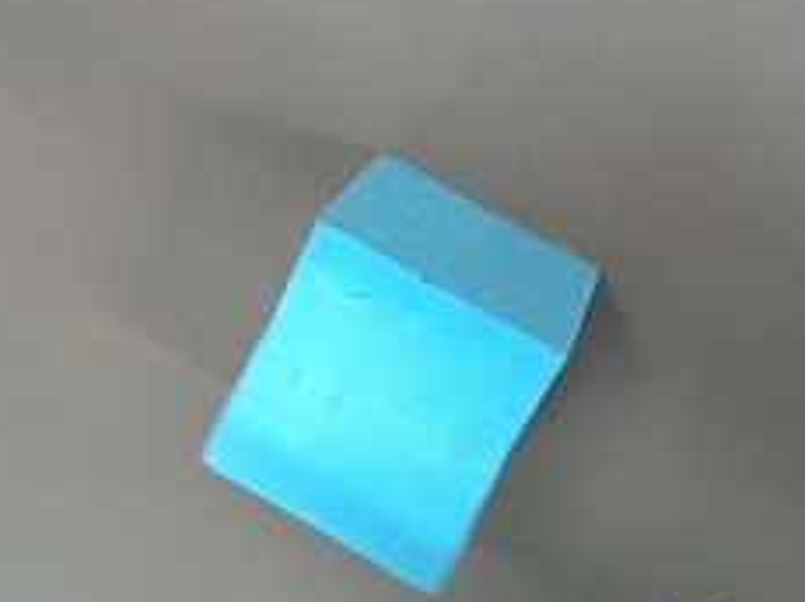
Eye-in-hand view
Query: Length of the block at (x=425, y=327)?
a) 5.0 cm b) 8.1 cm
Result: b) 8.1 cm
